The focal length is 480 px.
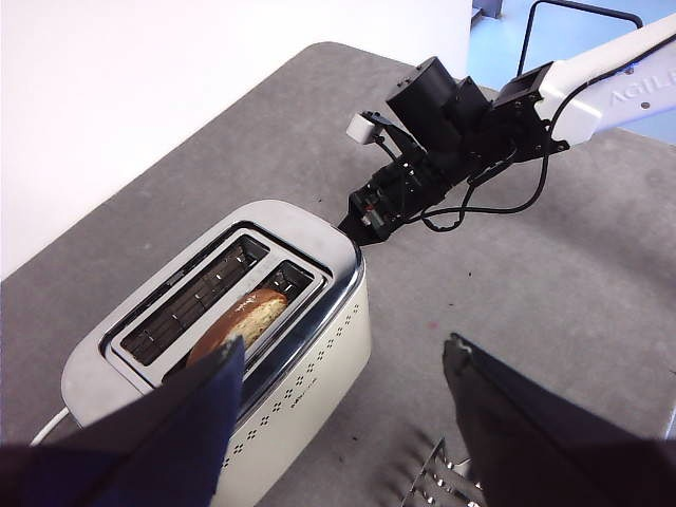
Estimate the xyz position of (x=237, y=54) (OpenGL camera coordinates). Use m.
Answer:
(-0.192, 0.353, -0.849)

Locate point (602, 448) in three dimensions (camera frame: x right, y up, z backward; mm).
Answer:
(36, -28, -68)

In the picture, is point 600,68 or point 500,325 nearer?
point 600,68

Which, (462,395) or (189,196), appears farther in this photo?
(189,196)

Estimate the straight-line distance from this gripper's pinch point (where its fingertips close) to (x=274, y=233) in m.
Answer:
0.320

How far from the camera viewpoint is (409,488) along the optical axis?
46.6cm

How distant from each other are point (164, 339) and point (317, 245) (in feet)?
0.489

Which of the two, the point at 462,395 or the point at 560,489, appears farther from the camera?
the point at 462,395

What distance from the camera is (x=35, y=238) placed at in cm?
68.1

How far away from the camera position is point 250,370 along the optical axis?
0.362m

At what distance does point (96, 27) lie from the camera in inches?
24.91

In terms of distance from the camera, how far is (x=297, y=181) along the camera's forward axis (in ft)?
2.442

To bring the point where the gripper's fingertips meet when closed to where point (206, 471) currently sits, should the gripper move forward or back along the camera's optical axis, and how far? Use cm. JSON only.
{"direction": "back", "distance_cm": 2.9}

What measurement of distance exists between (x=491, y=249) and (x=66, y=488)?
61.9 cm

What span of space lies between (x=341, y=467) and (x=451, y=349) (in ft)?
1.332

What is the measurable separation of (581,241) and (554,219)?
48mm

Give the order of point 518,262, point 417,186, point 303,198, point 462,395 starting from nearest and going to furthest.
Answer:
1. point 462,395
2. point 417,186
3. point 518,262
4. point 303,198

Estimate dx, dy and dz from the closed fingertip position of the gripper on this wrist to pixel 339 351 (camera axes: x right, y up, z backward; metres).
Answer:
(-0.006, -0.061, -0.300)

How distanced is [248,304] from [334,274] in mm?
76

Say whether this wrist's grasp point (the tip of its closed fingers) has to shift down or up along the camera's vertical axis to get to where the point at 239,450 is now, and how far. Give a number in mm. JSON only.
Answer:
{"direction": "down", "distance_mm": 121}

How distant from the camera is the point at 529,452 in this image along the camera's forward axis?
8.6 cm

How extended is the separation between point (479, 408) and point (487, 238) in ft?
1.861

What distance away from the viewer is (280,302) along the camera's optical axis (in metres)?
0.392

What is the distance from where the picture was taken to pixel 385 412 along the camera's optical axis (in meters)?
0.513

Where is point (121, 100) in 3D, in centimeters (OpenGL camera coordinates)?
(-32.7, 22.4, -70.3)

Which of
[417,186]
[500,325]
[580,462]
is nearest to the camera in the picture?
[580,462]

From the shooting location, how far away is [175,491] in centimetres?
9.0
